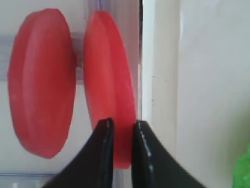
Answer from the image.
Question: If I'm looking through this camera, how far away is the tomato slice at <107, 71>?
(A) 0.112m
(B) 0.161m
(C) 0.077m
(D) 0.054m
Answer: (A)

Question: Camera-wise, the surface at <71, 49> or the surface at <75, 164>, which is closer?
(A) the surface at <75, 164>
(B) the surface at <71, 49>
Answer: (A)

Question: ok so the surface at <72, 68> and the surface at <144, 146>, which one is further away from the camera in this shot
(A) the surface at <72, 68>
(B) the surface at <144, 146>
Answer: (A)

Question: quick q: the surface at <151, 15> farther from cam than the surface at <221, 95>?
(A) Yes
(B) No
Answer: (B)

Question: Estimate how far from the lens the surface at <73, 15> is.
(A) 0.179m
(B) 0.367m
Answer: (A)

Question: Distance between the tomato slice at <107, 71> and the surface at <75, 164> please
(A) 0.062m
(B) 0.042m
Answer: (B)

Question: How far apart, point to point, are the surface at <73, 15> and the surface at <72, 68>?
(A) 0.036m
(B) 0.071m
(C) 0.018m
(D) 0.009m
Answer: (A)

